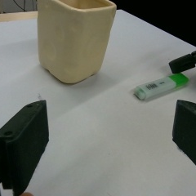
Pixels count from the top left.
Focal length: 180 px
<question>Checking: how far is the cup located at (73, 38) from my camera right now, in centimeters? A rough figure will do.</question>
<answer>21 centimeters</answer>
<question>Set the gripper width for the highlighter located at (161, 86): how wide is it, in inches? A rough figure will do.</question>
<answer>1 inch</answer>
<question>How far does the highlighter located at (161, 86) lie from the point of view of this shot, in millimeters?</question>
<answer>295 millimeters</answer>
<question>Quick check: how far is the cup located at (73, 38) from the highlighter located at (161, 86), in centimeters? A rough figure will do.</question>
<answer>17 centimeters</answer>
